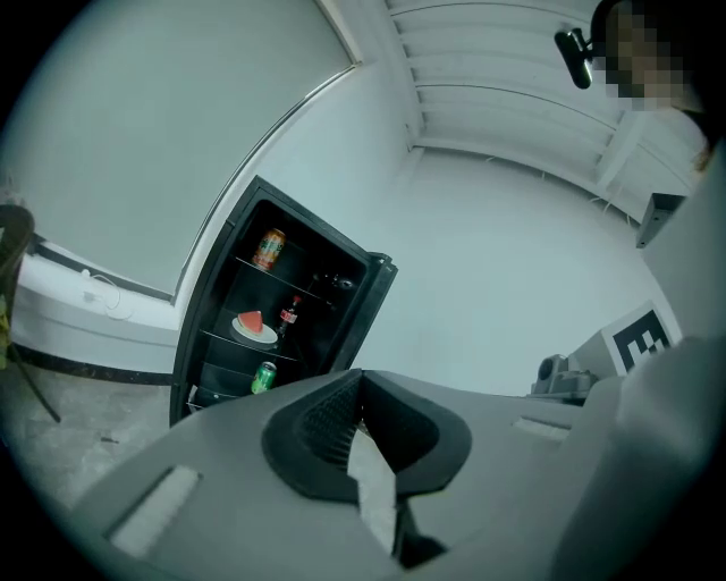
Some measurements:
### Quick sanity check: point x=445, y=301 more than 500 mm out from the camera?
Yes

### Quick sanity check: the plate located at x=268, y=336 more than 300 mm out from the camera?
Yes

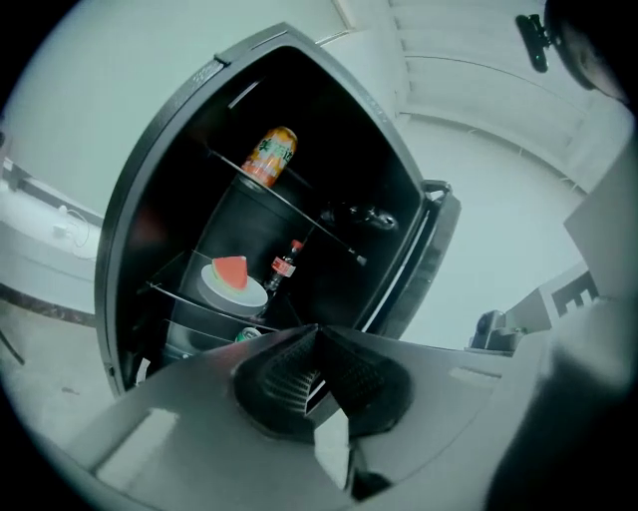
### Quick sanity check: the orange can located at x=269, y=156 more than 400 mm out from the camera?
No

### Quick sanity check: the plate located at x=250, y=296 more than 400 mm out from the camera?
No

